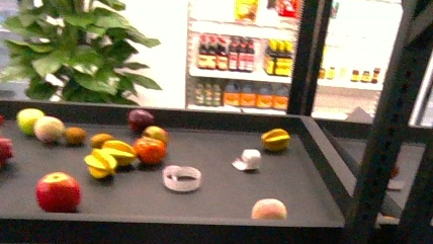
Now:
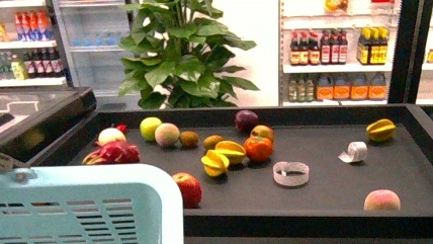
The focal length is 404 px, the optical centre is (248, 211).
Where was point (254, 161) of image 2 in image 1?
[145, 163]
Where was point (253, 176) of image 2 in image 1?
[143, 180]
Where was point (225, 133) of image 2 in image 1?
[117, 132]
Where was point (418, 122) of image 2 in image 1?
[310, 133]
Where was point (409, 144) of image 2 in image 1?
[301, 154]
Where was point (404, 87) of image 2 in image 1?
[301, 100]
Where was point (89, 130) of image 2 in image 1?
out of view
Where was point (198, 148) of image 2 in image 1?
[84, 146]
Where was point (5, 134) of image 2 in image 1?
out of view
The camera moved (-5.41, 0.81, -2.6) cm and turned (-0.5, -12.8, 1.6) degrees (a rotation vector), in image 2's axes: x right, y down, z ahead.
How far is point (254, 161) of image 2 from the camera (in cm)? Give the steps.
In image 1: (145, 163)
Lens distortion: small
Without the rotation = (145, 163) rotated by (0.5, 12.8, -1.6) degrees = (236, 163)
Shift in x = 236 − 254 = -18 px
Pixels from centre = 236 − 248 = -12 px
Depth = (focal length × move right − pixels from centre × move ahead) / shift = (404 × (-5.41) − (-12) × (-2.6)) / (-18) = (-2185.64 − 31.2) / (-18) = -2216.84 / (-18) = 123.2 cm
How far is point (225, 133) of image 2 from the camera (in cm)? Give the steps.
In image 1: (117, 132)
Lens distortion: small
Without the rotation = (117, 132) rotated by (0.5, 12.8, -1.6) degrees = (209, 134)
Shift in x = 209 − 225 = -16 px
Pixels from centre = 209 − 248 = -39 px
Depth = (focal length × move right − pixels from centre × move ahead) / shift = (404 × (-5.41) − (-39) × (-2.6)) / (-16) = (-2185.64 − 101.4) / (-16) = -2287.04 / (-16) = 142.9 cm
